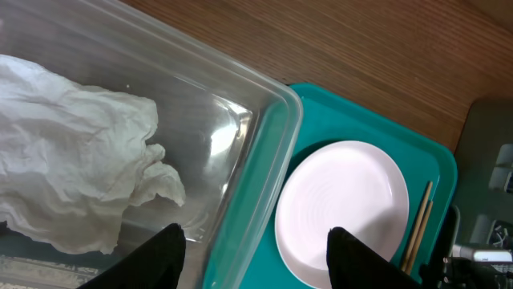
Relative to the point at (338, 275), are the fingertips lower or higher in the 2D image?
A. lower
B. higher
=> B
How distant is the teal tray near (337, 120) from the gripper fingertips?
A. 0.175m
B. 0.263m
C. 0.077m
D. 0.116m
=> B
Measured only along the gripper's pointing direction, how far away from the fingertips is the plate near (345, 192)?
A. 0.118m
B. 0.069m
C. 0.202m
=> C
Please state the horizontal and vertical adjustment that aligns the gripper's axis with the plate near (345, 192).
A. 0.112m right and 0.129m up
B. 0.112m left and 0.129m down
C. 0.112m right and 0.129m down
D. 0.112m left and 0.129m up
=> C
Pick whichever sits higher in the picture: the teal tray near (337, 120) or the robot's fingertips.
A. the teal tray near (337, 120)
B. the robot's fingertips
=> A
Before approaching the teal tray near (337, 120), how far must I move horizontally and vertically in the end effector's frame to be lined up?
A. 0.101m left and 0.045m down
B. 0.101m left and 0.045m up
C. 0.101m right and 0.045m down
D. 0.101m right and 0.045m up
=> C
